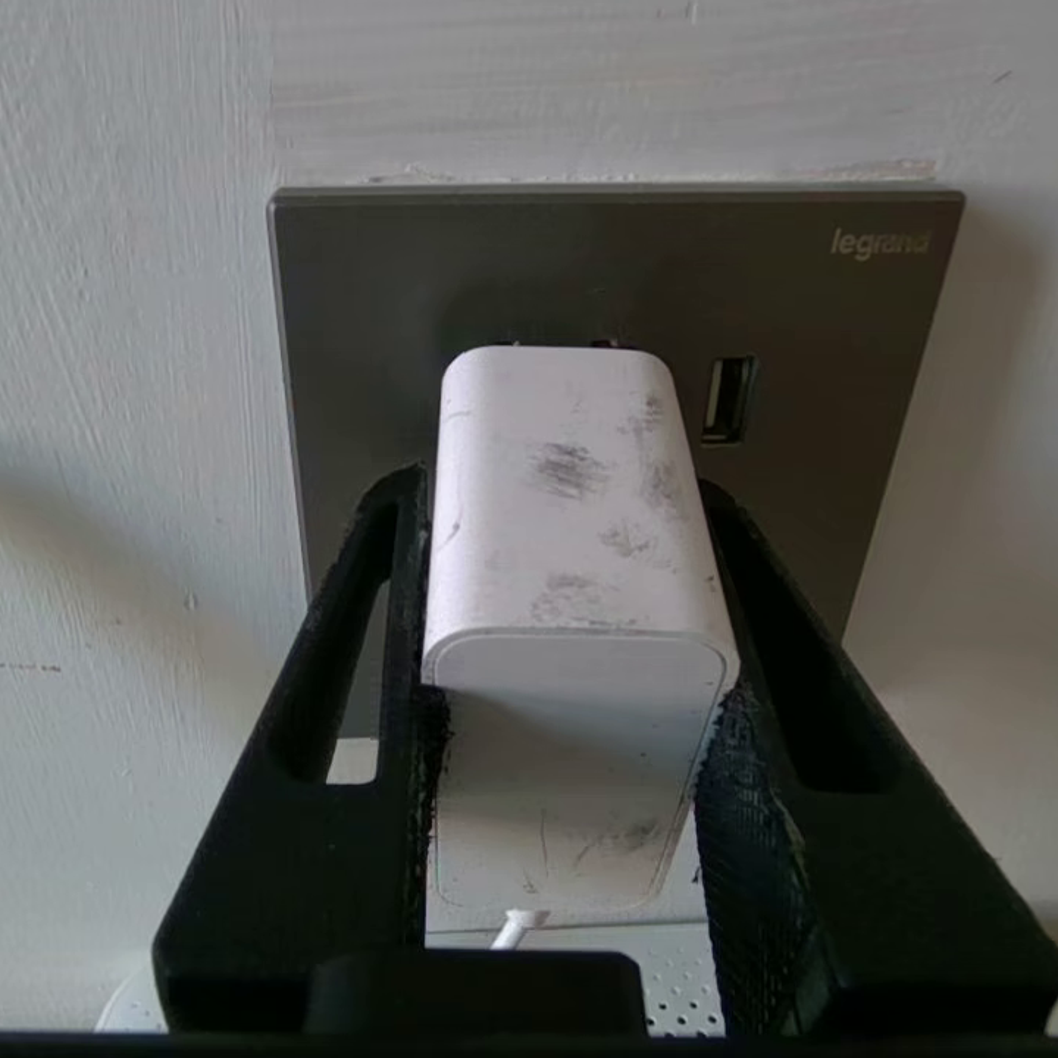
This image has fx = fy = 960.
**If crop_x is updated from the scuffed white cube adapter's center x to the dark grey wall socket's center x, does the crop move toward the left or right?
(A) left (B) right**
(B) right

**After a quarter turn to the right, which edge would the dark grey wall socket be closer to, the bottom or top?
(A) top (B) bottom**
(B) bottom

